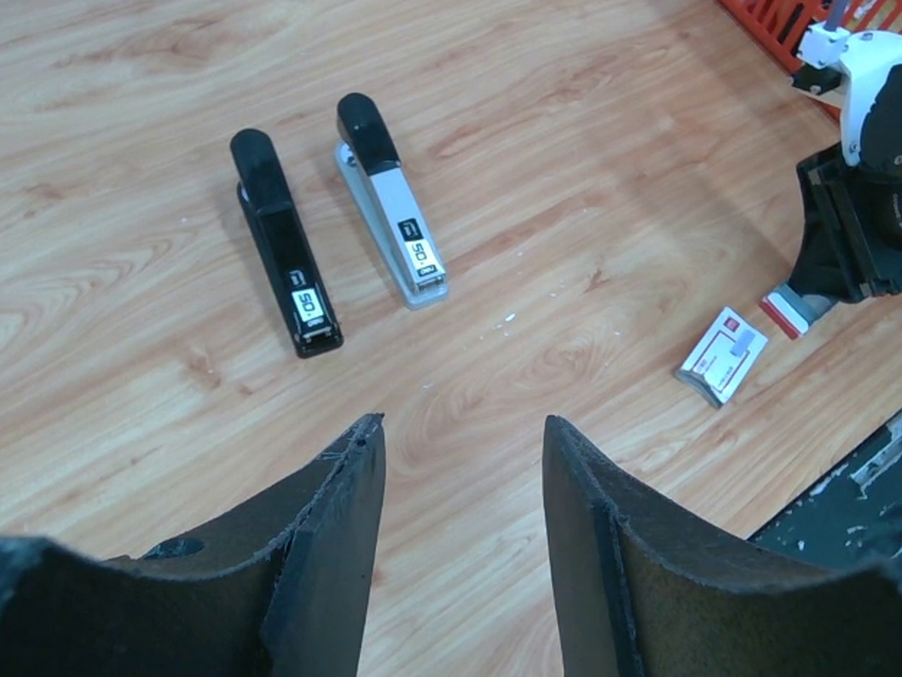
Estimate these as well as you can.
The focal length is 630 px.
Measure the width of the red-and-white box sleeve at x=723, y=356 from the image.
0.040m, roughly.

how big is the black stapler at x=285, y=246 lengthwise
Looks like 0.153m.

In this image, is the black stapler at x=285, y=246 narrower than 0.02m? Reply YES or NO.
NO

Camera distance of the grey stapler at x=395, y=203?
Depth: 0.419m.

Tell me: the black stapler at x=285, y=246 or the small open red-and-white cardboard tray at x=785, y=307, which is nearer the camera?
Closer: the black stapler

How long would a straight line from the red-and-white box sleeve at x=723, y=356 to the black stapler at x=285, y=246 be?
~0.309m

